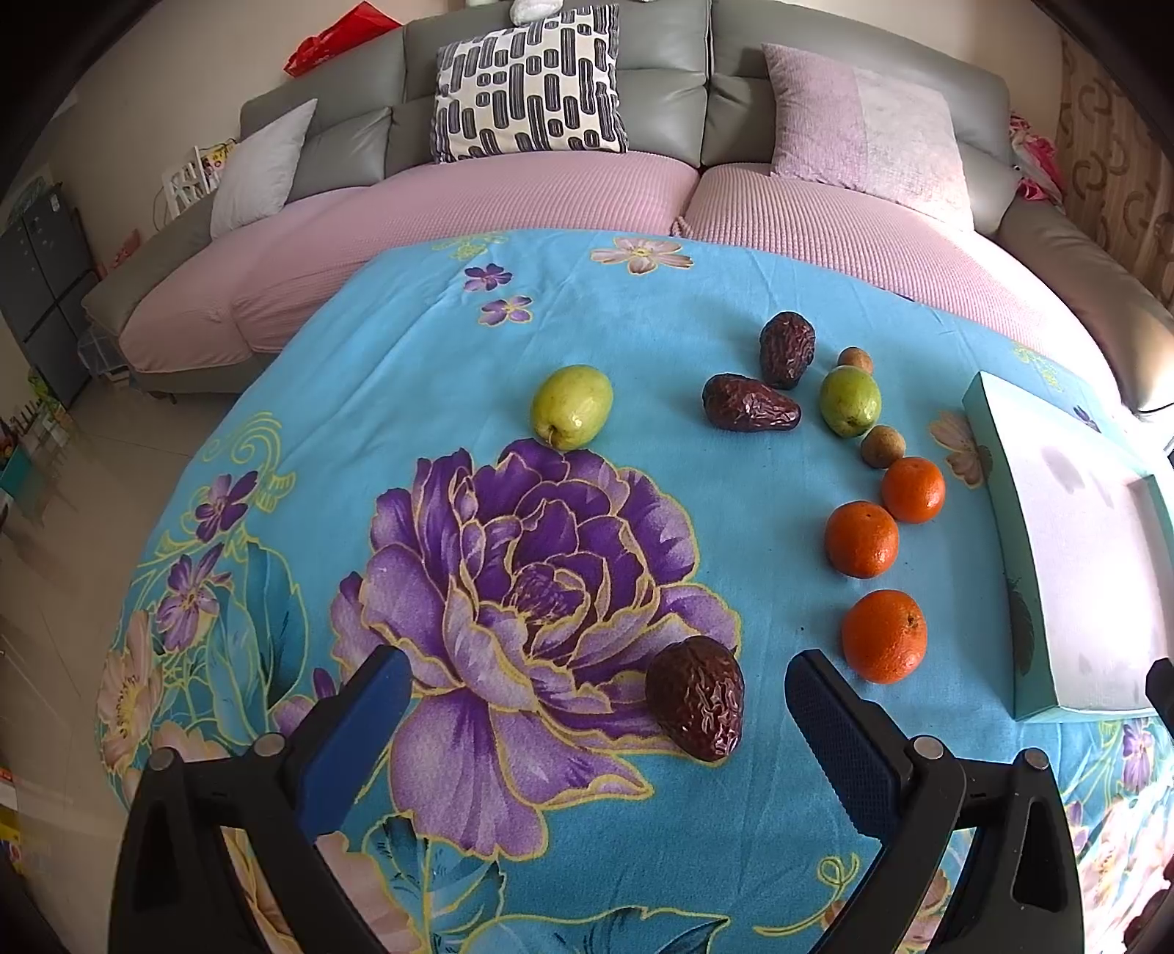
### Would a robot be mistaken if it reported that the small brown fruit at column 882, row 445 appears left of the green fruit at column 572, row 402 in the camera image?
yes

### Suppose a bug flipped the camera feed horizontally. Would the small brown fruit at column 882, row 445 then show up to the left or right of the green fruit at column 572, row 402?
left

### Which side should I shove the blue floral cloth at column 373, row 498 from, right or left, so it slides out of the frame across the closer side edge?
right

